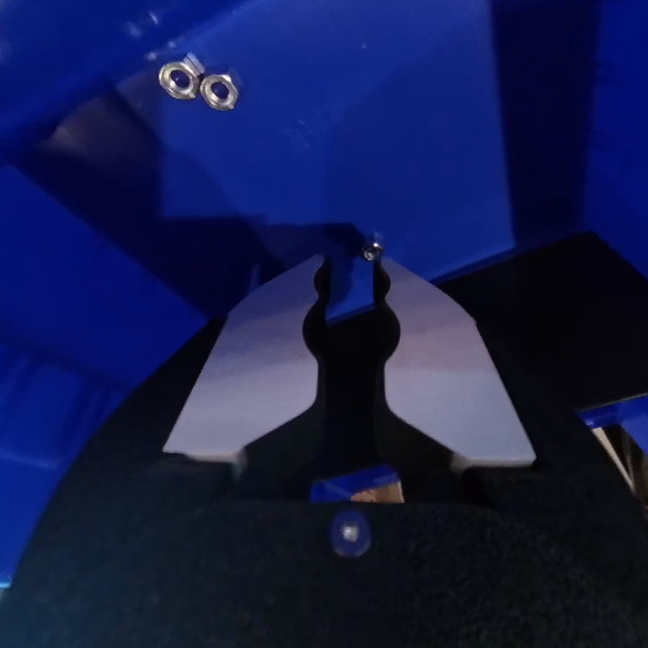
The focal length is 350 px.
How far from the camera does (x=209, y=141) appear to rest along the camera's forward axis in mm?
113

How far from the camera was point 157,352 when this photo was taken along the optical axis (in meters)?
0.152

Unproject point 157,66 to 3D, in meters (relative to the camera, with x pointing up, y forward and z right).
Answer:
(0.072, 0.096, -0.046)

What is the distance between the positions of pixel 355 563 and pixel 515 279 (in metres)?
0.142

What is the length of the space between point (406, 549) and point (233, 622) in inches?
0.88

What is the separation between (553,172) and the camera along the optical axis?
0.419 ft

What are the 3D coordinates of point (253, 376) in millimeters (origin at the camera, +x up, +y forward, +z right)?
(-11, 81, -15)

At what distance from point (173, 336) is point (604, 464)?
0.502 feet

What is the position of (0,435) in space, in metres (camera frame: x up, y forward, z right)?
(-0.028, 0.103, -0.083)

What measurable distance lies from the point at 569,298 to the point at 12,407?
0.190m

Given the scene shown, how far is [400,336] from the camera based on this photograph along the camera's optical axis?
0.089 m

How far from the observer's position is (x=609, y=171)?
114 millimetres

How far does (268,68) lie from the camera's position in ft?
0.319

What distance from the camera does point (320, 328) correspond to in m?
0.108

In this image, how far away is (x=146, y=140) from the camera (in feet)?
0.367

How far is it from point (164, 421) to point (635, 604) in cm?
7.8

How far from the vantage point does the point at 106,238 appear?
14.0 centimetres

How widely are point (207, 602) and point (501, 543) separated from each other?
0.126ft
